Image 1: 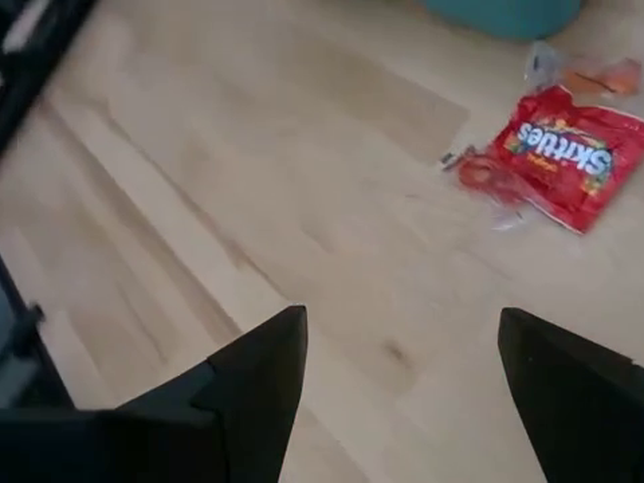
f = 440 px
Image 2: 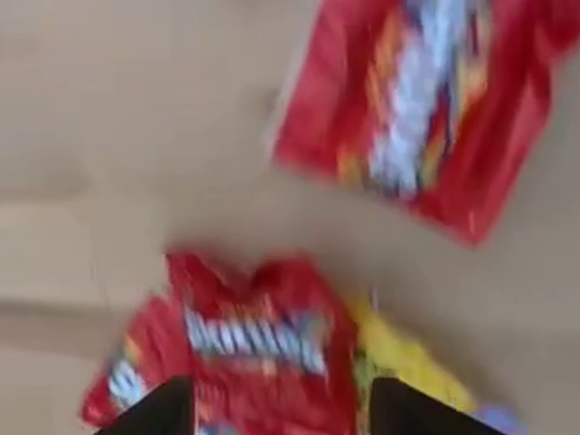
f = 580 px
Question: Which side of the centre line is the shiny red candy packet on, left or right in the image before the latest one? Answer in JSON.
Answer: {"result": "right"}

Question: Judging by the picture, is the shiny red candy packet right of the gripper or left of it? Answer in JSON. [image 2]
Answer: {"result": "right"}

